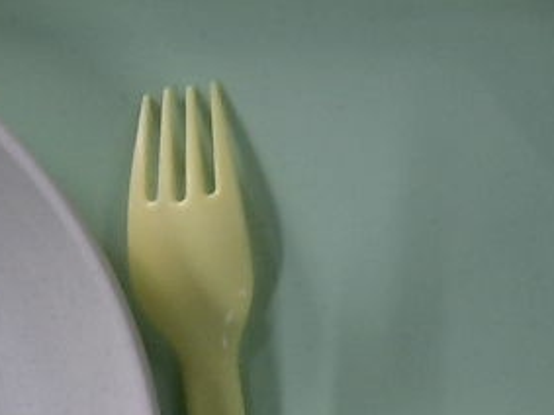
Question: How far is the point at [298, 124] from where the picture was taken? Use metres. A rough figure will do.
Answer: 0.18 m

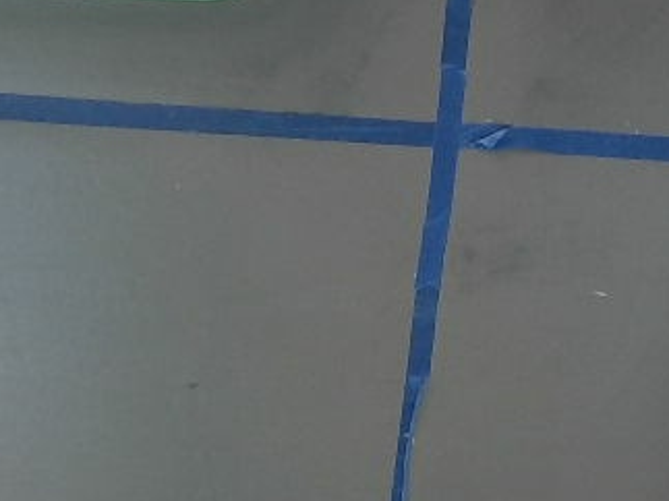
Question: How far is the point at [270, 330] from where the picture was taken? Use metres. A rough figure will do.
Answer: 0.39 m

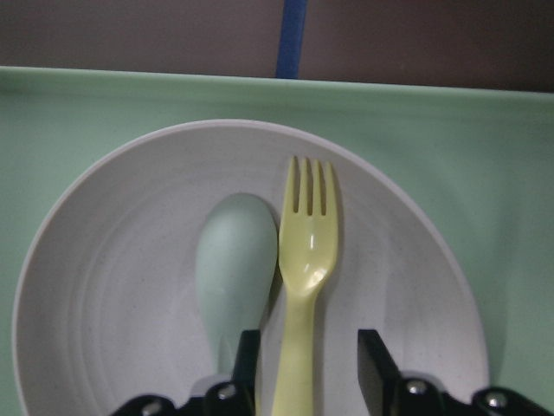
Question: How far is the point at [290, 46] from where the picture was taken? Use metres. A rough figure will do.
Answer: 0.18 m

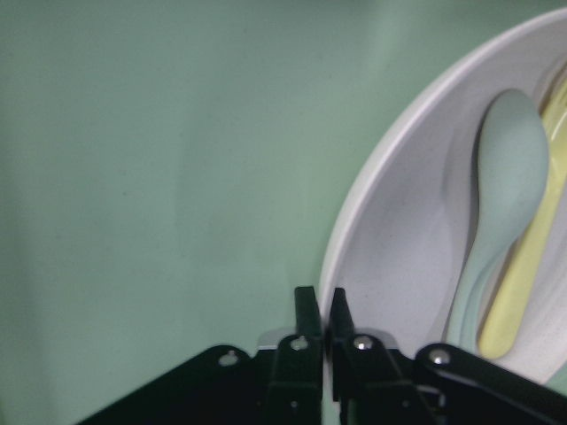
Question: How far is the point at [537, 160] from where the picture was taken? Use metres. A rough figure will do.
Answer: 0.17 m

